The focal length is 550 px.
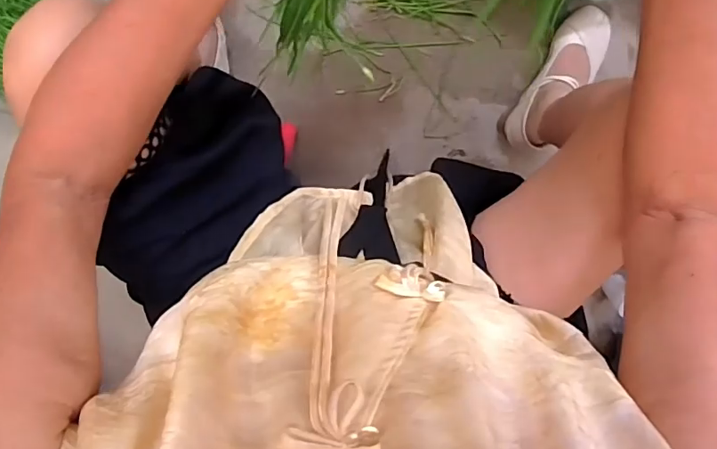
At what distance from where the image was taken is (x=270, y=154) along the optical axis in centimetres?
53.1

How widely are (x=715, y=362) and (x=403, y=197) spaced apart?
374mm

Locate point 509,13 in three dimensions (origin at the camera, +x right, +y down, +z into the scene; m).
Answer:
(0.227, -0.318, 0.767)

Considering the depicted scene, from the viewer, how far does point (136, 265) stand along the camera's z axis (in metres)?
0.463

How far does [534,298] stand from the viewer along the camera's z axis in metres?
0.469

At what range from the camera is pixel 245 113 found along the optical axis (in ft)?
1.752

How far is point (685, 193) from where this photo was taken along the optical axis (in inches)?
11.97

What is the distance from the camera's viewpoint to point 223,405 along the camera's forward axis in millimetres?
225

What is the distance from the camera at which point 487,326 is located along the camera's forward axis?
30.2 centimetres

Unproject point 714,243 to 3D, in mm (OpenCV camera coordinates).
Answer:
(220, 18, 290)

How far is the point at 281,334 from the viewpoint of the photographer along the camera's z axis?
0.940ft

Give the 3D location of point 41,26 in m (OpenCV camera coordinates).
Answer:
(-0.224, -0.126, 0.314)

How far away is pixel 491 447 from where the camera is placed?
220 millimetres

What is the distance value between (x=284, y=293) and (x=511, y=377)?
13.3cm
